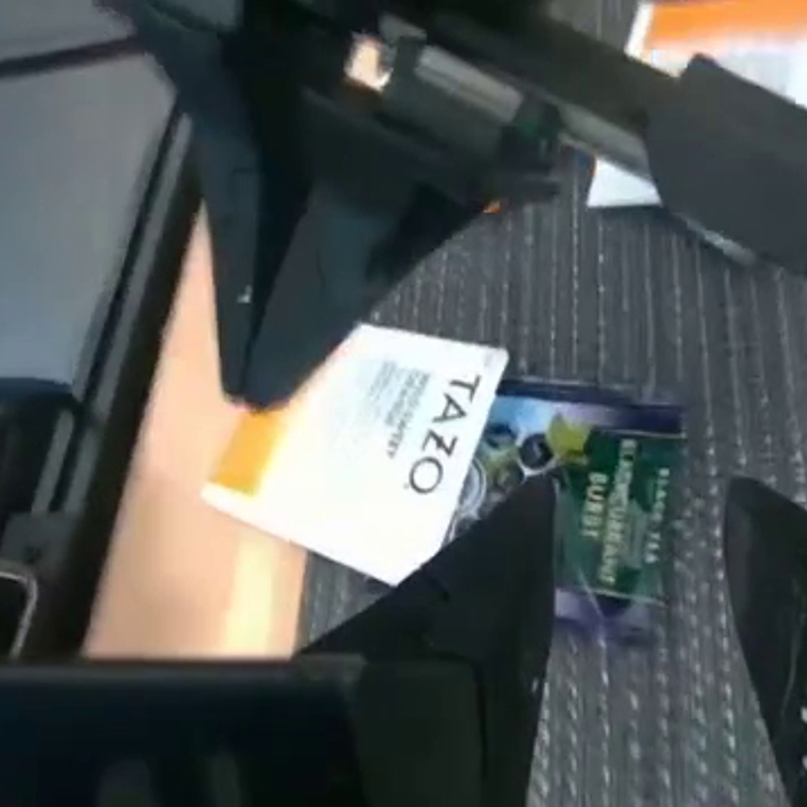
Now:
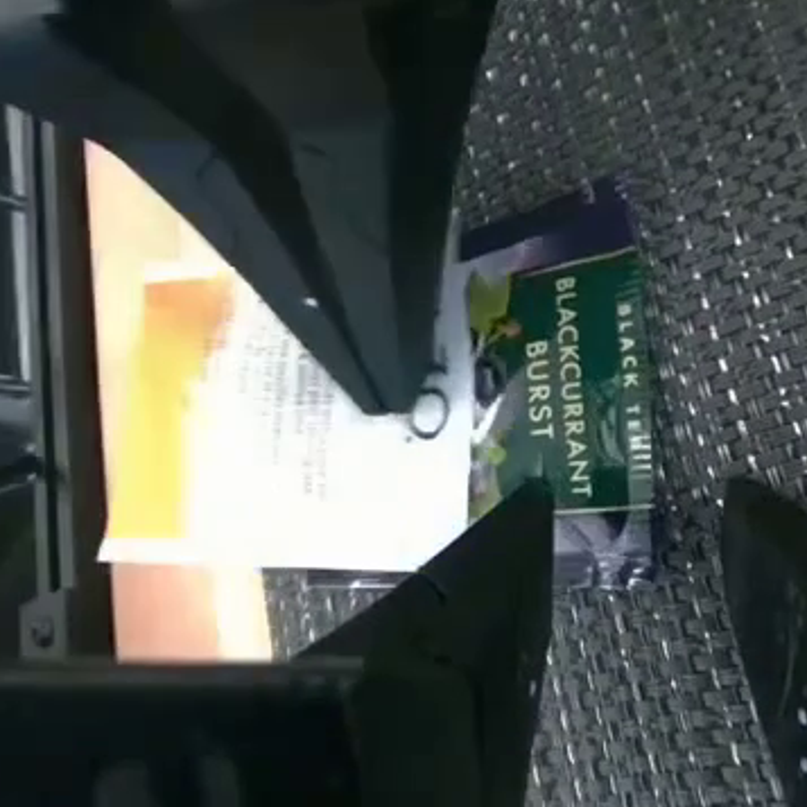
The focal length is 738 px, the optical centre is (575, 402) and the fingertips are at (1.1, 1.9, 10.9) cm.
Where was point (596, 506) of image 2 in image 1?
[613, 590]
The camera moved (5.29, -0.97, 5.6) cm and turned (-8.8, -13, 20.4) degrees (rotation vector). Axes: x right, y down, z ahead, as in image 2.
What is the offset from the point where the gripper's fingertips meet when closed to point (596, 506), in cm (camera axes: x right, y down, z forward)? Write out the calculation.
Same point in image 1: (613, 590)
Lens distortion: small
Corrected for the turn = (613, 590) rotated by (8.8, 13, -20.4) degrees = (825, 425)
Parallax in x = 825 - 596 = 229 px
Pixels from centre = 825 - 575 = 250 px
Depth = (focal length * move right - pixels from centre * move ahead) / parallax = (738 * 5.29 - 250 * 5.6) / 229 = (3904.02 - 1400) / 229 = 2504.02 / 229 = 10.9 cm
Right of the camera = (x - centre x) * depth / focal length = (596 - 575) * 10.9 / 738 = 0.3 cm
Down from the camera = (y - centre y) * depth / focal length = (506 - 402) * 10.9 / 738 = 1.5 cm
Offset = (right, down, depth) - fingertips = (0.3, 1.5, 10.9) - (1.1, 1.9, 10.9) = (-0.8, -0.4, 0.0) cm
Between the fingers? yes
